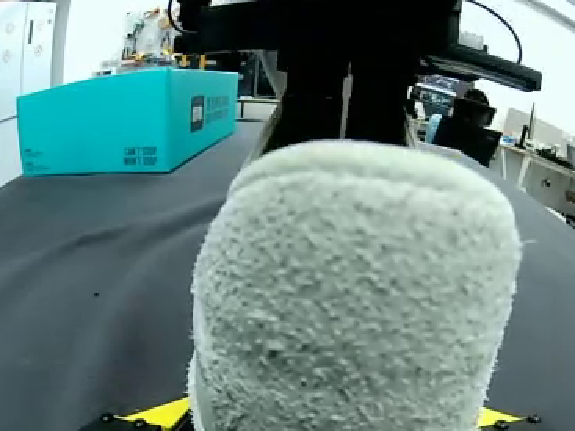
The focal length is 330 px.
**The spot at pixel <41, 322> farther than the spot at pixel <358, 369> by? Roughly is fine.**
About 105 mm

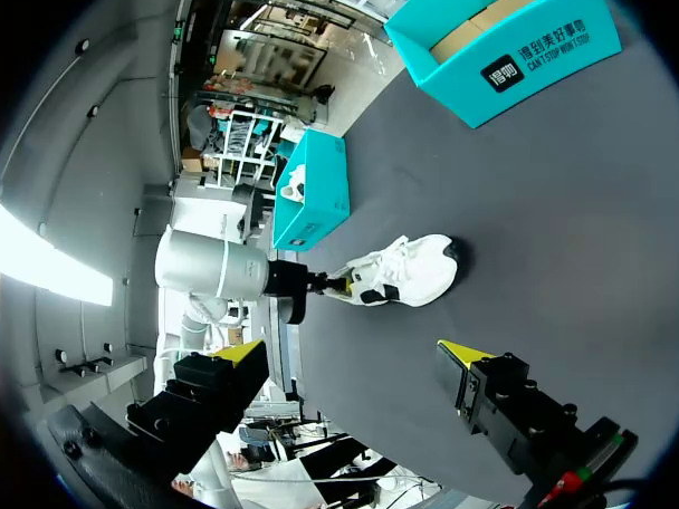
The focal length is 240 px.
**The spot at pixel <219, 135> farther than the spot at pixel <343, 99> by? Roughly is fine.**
About 466 mm

